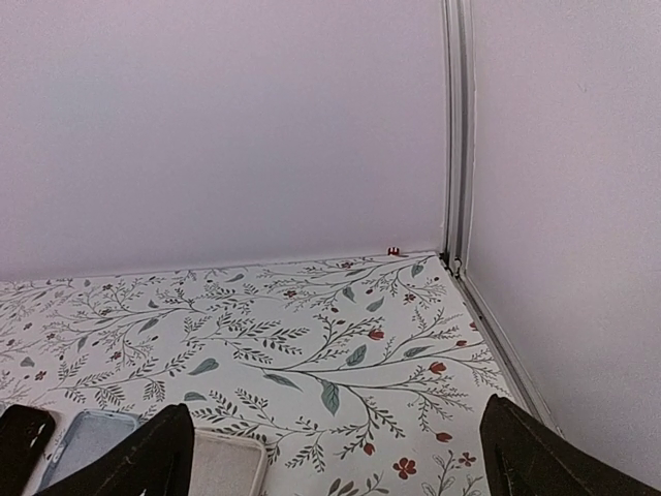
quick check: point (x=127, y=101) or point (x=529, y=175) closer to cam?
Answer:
Between point (x=127, y=101) and point (x=529, y=175), the one closer to the camera is point (x=529, y=175).
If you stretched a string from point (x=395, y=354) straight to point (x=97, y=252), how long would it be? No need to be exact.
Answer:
Straight-line distance, point (x=395, y=354) to point (x=97, y=252): 20 inches.
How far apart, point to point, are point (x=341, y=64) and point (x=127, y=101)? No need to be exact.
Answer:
A string stretched from point (x=341, y=64) to point (x=127, y=101) would measure 12 inches.
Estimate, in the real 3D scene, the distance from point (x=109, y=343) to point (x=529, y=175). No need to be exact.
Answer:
A straight line from point (x=109, y=343) to point (x=529, y=175) would be 19 inches long.
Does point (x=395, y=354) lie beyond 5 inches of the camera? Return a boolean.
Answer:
True
